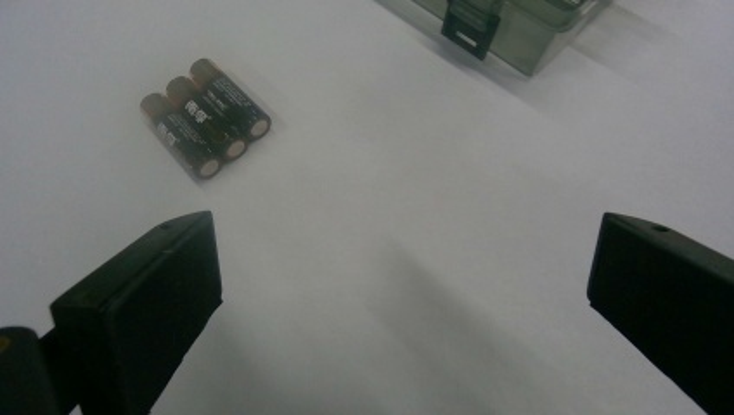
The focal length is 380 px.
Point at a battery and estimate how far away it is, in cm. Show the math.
Location: (217, 87)
Edge pixels: (193, 64), (266, 133)
Apparent size = √((266 − 193)² + (133 − 64)²) = 100 px
Actual size ≈ 5.0 cm
Depth = focal length × actual size / apparent size = 380 × 5.0 / 100 = 19.0 cm
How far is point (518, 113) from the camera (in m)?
0.18
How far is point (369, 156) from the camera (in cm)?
17.6
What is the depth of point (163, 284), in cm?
6.8
